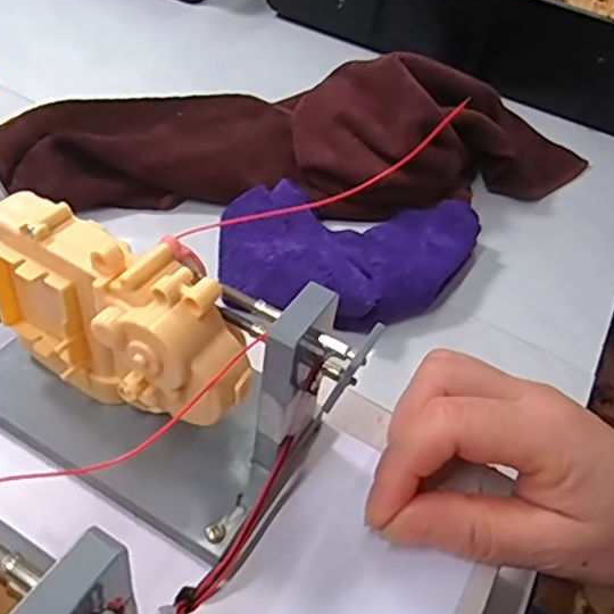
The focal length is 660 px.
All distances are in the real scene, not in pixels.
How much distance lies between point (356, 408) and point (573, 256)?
0.28 metres

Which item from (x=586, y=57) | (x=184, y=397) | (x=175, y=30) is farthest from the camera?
(x=175, y=30)

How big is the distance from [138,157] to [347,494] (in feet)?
0.92

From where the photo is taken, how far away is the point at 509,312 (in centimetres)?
43.4

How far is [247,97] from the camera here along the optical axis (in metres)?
0.54

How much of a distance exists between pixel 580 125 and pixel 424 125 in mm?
262

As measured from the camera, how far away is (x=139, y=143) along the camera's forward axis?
0.44 metres

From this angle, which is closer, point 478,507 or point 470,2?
point 478,507

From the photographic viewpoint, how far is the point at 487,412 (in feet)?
0.76

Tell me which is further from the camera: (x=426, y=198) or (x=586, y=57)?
(x=586, y=57)

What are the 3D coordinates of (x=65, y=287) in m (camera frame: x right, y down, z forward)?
(-0.077, -0.007, 0.221)

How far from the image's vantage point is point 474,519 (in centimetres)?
23.5

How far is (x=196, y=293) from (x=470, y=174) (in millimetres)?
381

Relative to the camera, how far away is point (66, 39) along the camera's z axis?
1.970 feet

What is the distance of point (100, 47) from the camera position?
1.969ft

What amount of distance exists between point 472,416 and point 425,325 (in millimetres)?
189

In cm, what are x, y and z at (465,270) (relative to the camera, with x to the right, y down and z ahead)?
(11.1, -2.6, 45.5)

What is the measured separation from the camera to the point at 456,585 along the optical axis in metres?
0.24

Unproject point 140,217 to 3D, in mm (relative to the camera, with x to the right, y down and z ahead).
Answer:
(-111, -60, 451)

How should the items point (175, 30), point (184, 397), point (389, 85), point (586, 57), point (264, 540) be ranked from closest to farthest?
1. point (184, 397)
2. point (264, 540)
3. point (389, 85)
4. point (586, 57)
5. point (175, 30)

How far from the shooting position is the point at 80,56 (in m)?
0.58

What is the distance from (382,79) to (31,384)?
1.002 feet

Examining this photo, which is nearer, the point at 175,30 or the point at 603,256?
the point at 603,256
